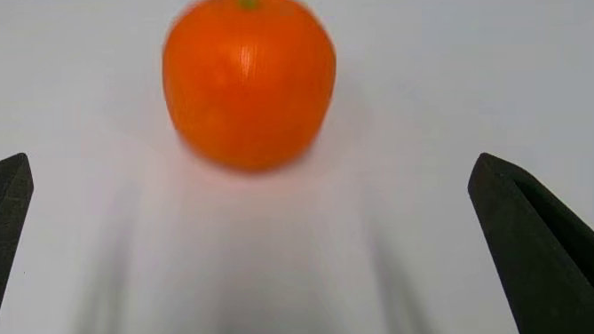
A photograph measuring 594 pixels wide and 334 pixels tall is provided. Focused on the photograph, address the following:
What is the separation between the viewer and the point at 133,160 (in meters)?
0.245

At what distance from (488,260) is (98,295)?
0.456 ft

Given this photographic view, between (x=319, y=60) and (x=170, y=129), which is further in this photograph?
(x=170, y=129)

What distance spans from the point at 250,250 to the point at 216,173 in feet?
0.152

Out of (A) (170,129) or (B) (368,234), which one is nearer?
(B) (368,234)

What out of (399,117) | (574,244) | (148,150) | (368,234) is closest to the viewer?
(574,244)

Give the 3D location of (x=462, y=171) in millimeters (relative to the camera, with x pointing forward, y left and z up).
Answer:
(257, -68, -3)

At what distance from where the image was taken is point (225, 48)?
8.10 inches

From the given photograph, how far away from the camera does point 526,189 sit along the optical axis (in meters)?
0.123

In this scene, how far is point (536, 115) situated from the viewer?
296 millimetres

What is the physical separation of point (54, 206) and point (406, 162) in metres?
0.150

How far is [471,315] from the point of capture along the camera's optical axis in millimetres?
198

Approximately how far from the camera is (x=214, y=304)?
0.621 feet

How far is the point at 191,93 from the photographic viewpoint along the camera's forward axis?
21.4cm

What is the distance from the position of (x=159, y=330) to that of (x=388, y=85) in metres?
0.183

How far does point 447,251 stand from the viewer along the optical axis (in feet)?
0.721

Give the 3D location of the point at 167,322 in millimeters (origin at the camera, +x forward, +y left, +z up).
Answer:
(181, 43, -51)

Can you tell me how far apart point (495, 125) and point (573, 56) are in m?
0.091

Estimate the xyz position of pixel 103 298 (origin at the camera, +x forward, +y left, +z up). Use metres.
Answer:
(0.186, 0.066, -0.045)

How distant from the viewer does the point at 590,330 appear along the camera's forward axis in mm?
93

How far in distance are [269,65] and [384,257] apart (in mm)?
80

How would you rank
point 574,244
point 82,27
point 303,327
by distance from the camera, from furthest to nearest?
1. point 82,27
2. point 303,327
3. point 574,244
